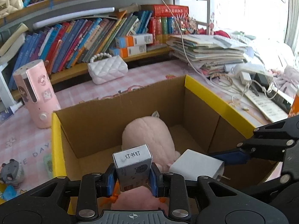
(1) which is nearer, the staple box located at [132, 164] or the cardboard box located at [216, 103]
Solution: The staple box
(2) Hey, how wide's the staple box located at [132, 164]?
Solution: 2.8 cm
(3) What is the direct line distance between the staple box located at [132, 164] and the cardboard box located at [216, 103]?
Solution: 17.5 cm
